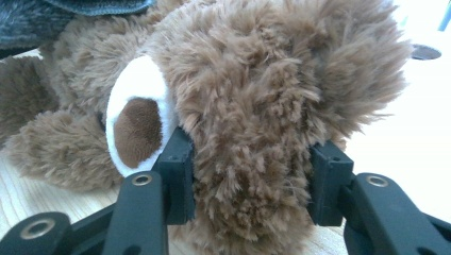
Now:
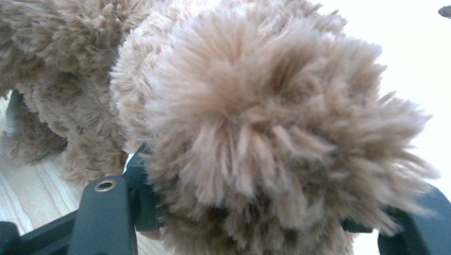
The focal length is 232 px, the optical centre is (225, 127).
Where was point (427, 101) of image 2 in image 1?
[376, 123]
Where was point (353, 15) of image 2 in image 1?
hidden
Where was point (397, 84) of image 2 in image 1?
hidden
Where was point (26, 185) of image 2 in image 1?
out of view
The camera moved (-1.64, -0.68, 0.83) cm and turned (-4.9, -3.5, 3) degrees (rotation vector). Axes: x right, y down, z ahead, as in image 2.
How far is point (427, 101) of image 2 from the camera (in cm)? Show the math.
In image 1: (376, 123)
Lens distortion: small
Corrected for the turn = (376, 123) rotated by (4.9, 3.5, -3) degrees = (397, 94)
Parallax in x = 397 − 427 = -30 px
Pixels from centre = 397 − 225 = 172 px
Depth = (focal length × move right − pixels from centre × move ahead) ÷ parallax = (232 × (-1.64) − 172 × 0.83) ÷ (-30) = (-380.48 − 142.76) ÷ (-30) = -523.24 ÷ (-30) = 17.4 cm
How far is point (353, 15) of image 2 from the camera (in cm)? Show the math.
In image 1: hidden, so can't triangulate
Depth by eye ≈ 29.9 cm
